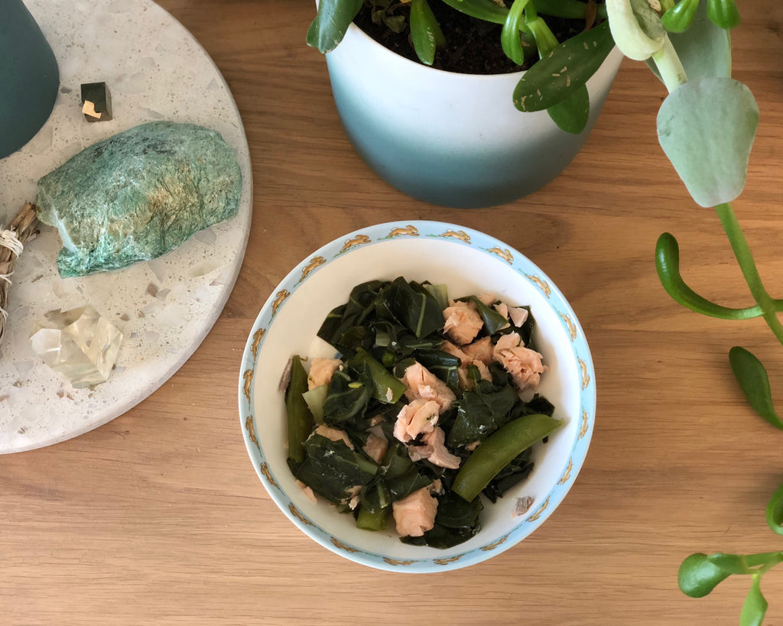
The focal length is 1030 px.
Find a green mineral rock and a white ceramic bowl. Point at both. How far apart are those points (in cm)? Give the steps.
Green mineral rock: at (138, 195), depth ~ 48.6 cm
White ceramic bowl: at (461, 277), depth ~ 49.3 cm
Gap across the image ~ 15.8 cm
Depth gap = 49.3 - 48.6 = 0.7 cm
Distance = sqrt(gap across the image**2 + depth gap**2) = sqrt(15.8**2 + 0.7**2) = 15.8 cm
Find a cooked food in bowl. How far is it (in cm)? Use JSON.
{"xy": [417, 410], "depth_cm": 46.0}
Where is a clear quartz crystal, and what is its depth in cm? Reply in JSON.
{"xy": [77, 345], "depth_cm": 47.8}
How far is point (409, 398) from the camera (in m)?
0.473
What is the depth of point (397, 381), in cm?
47.1
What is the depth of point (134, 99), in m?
0.524
